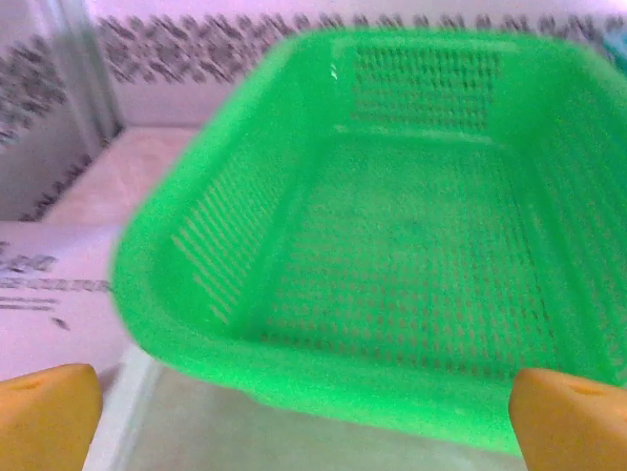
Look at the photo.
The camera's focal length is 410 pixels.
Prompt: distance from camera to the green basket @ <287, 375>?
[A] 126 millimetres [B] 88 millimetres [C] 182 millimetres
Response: A

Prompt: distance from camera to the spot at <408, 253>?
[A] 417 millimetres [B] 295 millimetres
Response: B

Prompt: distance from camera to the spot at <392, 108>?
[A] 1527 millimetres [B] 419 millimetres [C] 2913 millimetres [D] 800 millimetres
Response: B

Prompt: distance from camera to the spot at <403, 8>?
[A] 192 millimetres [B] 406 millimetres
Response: B

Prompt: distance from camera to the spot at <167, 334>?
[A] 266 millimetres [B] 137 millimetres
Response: B

